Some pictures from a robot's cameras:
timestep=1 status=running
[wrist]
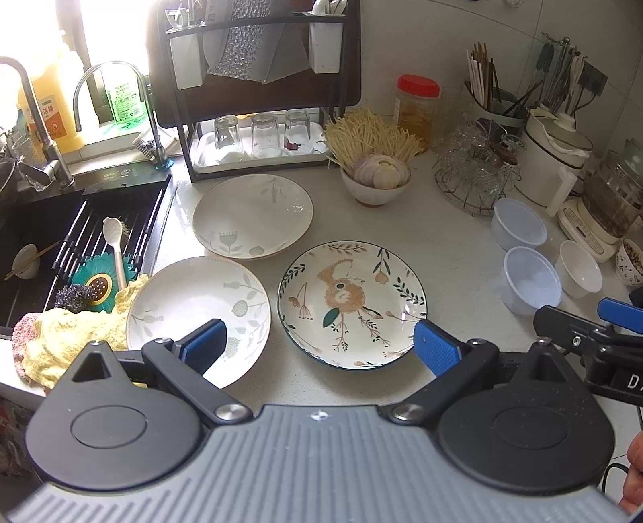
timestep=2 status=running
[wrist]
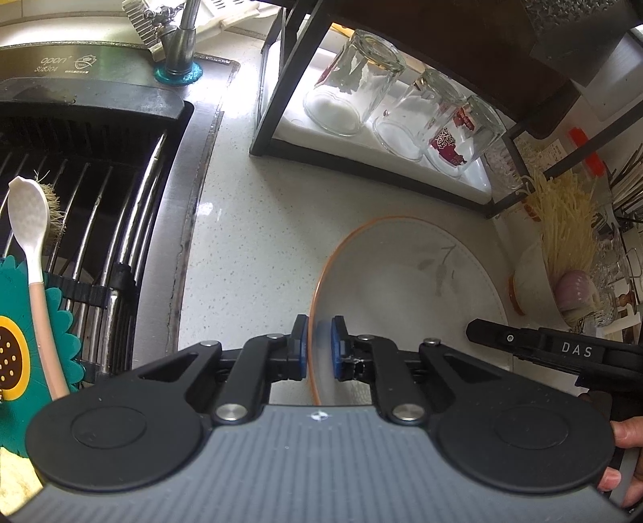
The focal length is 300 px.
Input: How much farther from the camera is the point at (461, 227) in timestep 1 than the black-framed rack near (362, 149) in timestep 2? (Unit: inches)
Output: 10.2
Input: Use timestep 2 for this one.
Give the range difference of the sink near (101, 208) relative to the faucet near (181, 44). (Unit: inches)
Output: 1.4
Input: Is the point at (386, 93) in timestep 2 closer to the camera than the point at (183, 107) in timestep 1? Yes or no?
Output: Yes
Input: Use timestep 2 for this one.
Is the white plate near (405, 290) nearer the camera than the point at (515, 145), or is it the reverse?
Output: white plate near (405, 290)
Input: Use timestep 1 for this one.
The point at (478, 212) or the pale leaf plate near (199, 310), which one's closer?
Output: pale leaf plate near (199, 310)
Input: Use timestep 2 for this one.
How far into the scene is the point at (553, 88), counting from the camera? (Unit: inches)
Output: 8.4
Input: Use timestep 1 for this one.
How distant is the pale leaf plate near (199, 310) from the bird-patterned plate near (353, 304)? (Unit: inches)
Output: 7.8
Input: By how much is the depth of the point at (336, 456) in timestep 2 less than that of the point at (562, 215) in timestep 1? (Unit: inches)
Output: 17.8
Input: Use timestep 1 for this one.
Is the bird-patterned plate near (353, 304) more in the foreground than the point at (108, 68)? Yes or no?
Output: Yes
